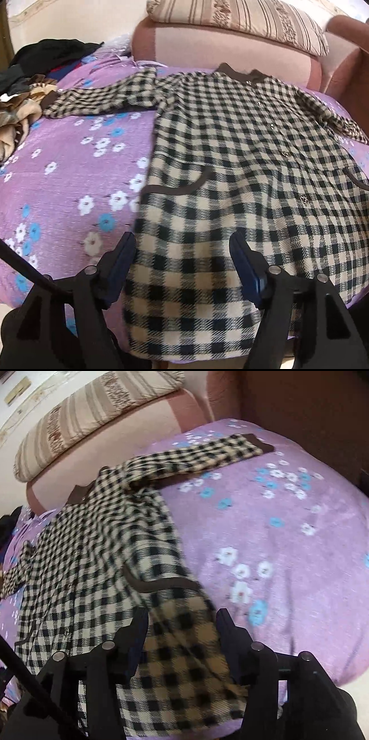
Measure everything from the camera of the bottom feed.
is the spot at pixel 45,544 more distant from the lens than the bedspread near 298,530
yes
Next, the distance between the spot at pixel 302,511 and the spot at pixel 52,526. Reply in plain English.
Straight-line distance, the spot at pixel 302,511 to the spot at pixel 52,526: 646 millimeters.
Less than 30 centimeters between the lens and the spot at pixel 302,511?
yes
